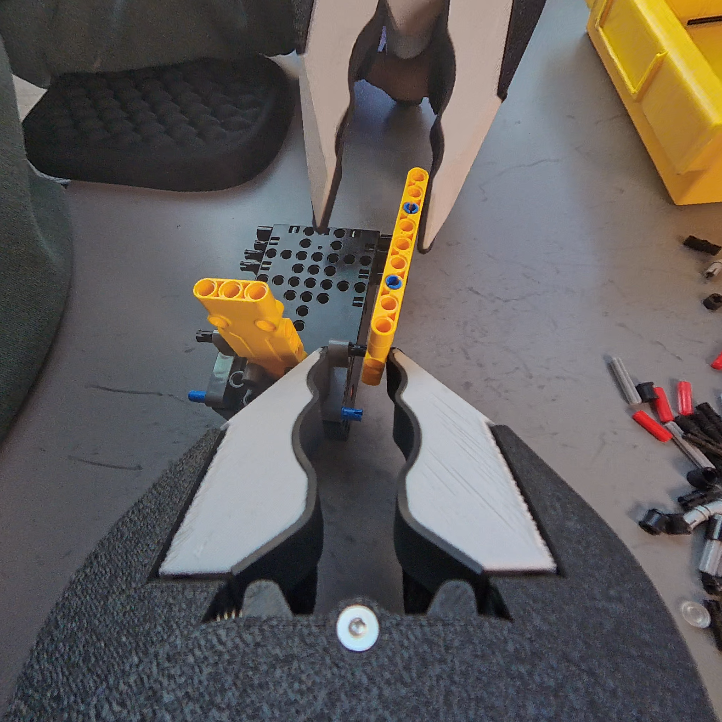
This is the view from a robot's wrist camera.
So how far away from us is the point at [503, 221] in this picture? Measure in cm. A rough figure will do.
22 centimetres
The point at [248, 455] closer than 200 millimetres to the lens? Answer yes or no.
yes
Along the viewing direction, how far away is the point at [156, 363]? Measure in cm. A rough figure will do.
19 centimetres
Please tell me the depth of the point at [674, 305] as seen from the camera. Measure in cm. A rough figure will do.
19 centimetres
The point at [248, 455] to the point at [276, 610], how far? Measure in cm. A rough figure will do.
4 centimetres
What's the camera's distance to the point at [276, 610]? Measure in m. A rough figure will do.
0.05 metres
